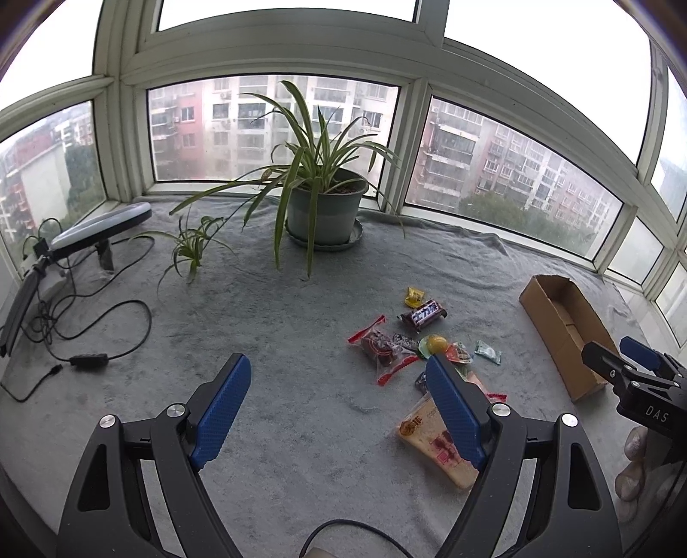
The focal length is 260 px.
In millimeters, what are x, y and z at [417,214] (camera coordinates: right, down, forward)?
(195, -174, 615)

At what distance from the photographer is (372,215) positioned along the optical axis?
0.585m

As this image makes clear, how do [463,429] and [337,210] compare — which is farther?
[337,210]

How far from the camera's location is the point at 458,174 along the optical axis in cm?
56.6

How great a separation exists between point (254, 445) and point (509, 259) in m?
0.664

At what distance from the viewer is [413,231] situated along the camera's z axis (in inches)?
22.73

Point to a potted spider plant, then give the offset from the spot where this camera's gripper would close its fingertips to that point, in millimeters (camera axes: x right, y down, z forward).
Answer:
(326, 206), offset (-18, -160, 276)

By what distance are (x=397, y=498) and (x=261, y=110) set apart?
0.716 metres

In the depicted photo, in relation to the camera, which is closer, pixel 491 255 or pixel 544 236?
pixel 491 255

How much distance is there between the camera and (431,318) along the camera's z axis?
36.6cm

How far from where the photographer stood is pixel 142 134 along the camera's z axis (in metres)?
0.474

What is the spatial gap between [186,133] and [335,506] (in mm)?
789

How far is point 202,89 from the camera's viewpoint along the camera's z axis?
437mm

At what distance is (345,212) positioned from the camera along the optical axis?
0.428m

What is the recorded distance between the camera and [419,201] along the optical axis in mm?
628

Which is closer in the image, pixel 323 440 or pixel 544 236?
pixel 323 440

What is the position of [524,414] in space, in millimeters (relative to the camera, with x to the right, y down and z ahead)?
(261, 181, 268)

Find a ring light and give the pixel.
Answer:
[99, 228]

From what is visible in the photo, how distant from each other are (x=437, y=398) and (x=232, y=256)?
41.2cm
